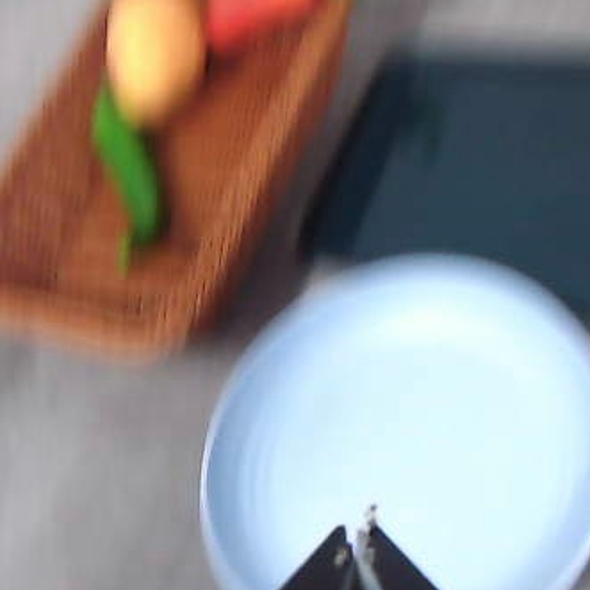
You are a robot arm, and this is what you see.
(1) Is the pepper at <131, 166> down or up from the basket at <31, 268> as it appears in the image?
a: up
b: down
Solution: a
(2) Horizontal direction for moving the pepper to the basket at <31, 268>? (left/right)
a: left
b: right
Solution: a
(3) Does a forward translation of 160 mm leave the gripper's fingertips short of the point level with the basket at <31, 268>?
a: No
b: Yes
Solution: b
